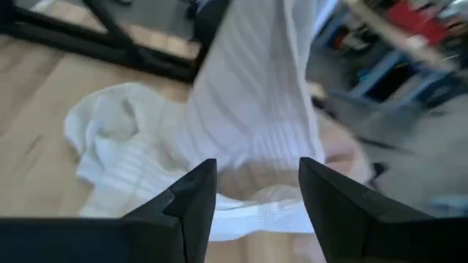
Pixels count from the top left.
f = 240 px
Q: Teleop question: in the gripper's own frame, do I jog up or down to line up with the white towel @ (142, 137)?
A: Down
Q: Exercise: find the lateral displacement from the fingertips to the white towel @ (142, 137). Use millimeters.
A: 136mm left
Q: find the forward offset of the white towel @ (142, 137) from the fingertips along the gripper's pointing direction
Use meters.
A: About 0.203m
